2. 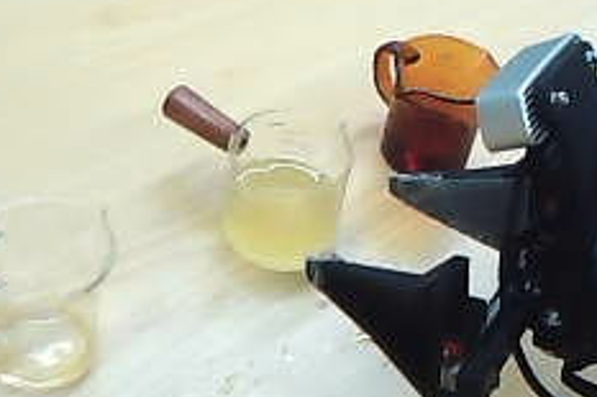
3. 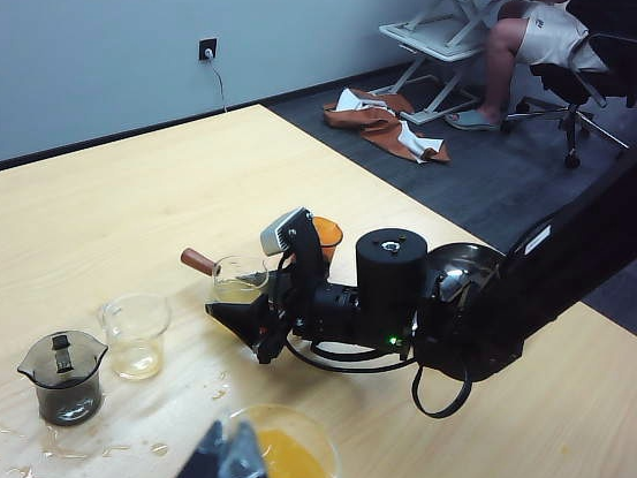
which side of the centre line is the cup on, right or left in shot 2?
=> left
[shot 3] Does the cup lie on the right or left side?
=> left
